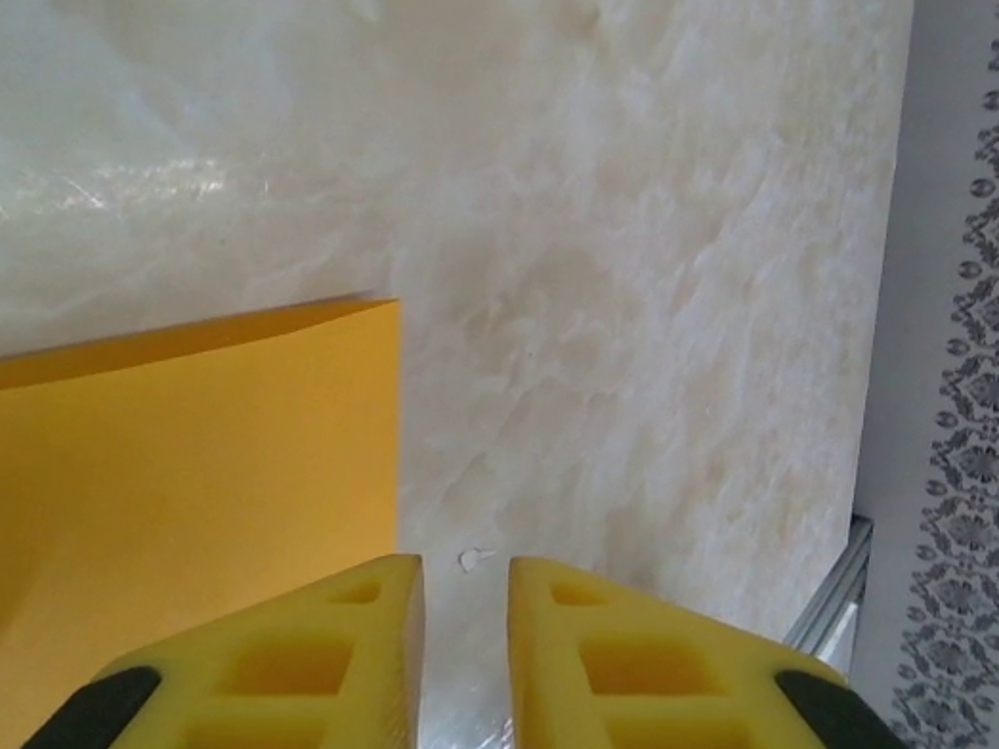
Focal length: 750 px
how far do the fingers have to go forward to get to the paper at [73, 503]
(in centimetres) About 2.2cm, forward only.
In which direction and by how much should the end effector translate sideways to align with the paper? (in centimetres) 6.1cm left, roughly.
